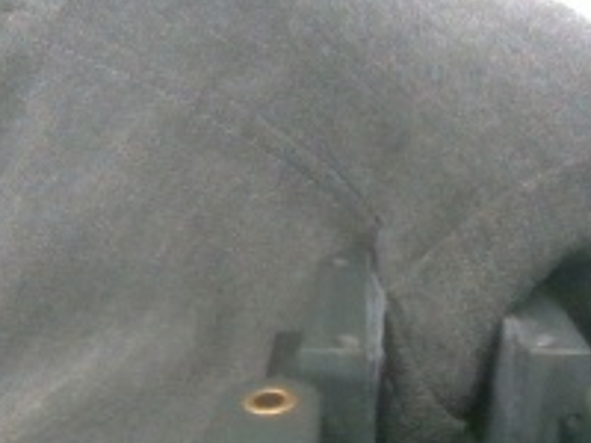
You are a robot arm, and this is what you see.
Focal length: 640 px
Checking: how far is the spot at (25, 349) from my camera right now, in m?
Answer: ~0.15 meters.
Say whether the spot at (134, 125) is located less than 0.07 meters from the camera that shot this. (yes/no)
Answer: No.
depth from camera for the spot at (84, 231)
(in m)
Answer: ~0.15 meters.
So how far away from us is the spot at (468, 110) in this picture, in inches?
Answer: ~4 inches.
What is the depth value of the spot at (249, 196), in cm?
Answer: ~14 centimeters.
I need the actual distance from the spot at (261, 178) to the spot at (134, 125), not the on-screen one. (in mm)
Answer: ~41 millimeters.
